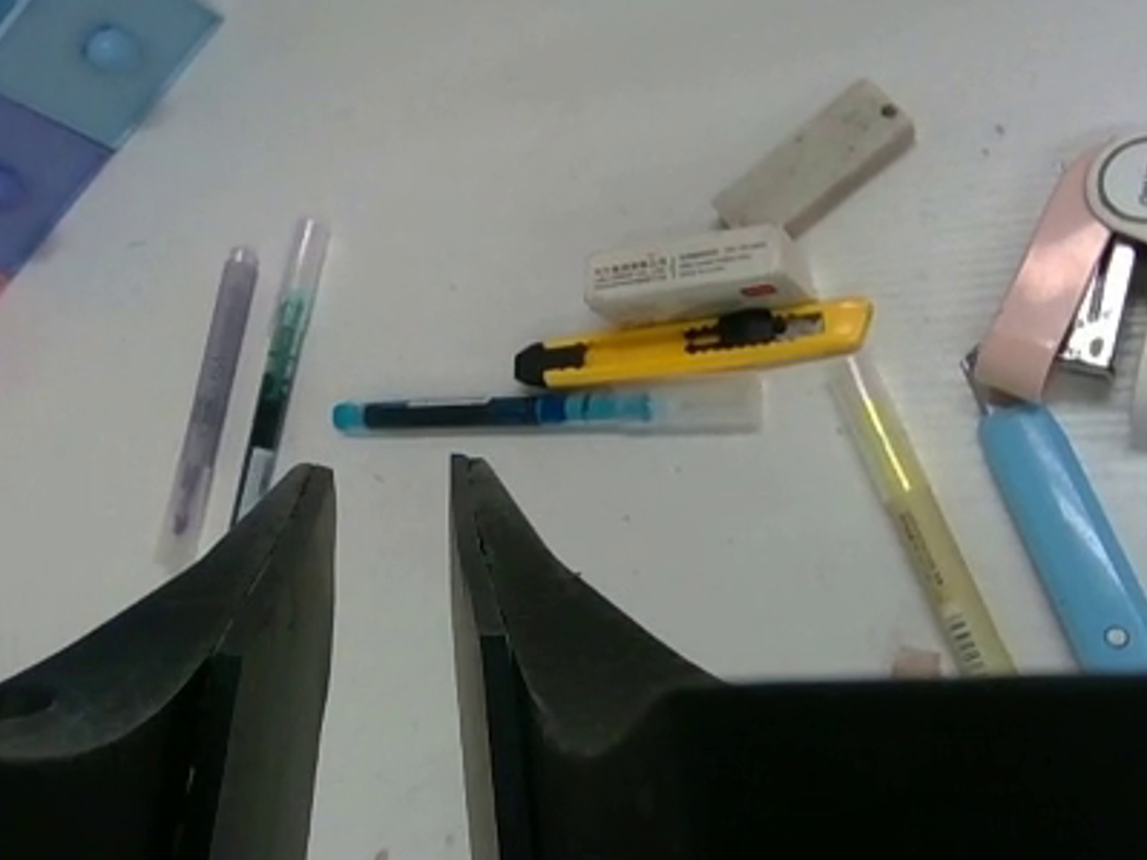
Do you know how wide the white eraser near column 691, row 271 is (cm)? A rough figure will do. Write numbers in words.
Two centimetres

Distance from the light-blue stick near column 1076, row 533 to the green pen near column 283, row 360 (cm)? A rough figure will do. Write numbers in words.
Twenty-five centimetres

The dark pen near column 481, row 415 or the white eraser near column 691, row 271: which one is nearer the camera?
The white eraser

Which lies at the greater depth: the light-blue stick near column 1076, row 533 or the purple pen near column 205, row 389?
The purple pen

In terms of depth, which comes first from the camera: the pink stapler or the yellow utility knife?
The pink stapler

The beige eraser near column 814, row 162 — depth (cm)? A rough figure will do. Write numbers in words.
Thirty-one centimetres

